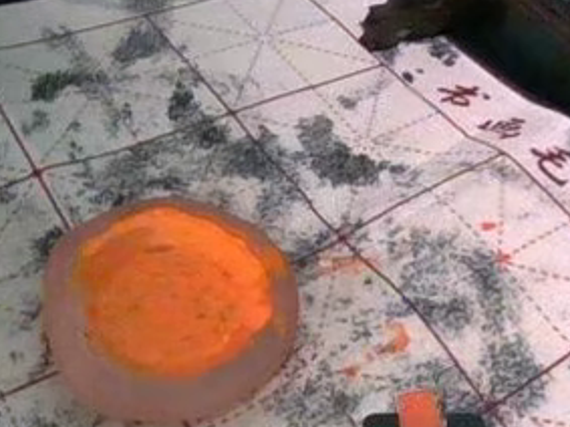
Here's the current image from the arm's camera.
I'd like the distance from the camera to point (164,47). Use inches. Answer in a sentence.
The estimated depth of point (164,47) from the camera is 17.5in.

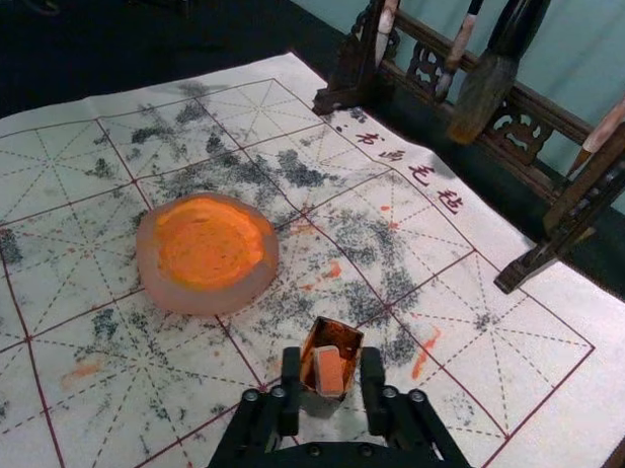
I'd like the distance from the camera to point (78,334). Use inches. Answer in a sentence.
The estimated depth of point (78,334) from the camera is 9.2in.

